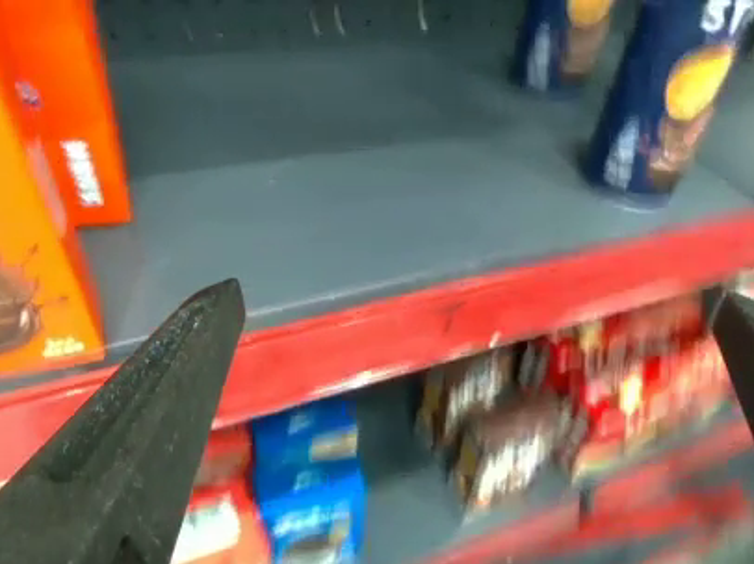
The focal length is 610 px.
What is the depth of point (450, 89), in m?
0.482
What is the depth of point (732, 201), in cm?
43.1
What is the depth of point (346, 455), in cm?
57.5
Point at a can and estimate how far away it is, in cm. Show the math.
Pixel: (680, 52)
Opposite edges: (621, 66), (712, 108)
Size in pixels = √((712 - 621)² + (108 - 66)²) = 100 px
True size ≈ 6.0 cm
Depth = focal length · true size / size in pixels = 610 · 6.0 / 100 = 36.6 cm
